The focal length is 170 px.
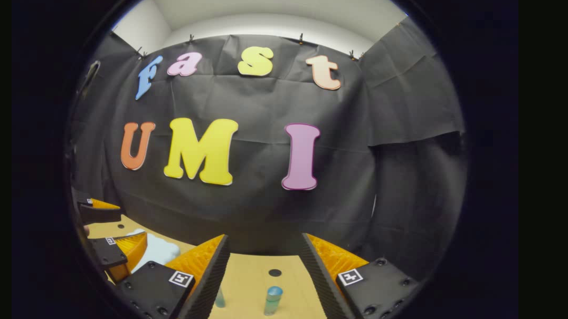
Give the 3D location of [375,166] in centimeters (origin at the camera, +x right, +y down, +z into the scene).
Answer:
(52.2, 3.4, 88.9)

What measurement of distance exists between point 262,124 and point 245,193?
0.364m

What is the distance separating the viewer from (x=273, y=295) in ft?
0.979

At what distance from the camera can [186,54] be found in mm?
752

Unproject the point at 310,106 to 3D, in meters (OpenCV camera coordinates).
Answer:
(0.137, -0.297, 0.821)

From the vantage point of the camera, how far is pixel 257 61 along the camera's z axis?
80.4 centimetres

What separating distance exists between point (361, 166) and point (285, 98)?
0.552m

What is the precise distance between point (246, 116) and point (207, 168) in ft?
1.062

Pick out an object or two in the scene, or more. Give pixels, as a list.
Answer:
- suitcase (155, 251)
- smaller bottle (219, 299)

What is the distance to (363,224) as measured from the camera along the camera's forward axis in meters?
0.851

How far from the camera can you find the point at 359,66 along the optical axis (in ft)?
3.105

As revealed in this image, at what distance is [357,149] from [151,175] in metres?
1.103

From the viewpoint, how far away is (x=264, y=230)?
2.455 feet

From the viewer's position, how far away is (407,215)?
25.79 inches

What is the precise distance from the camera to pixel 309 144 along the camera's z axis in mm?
795
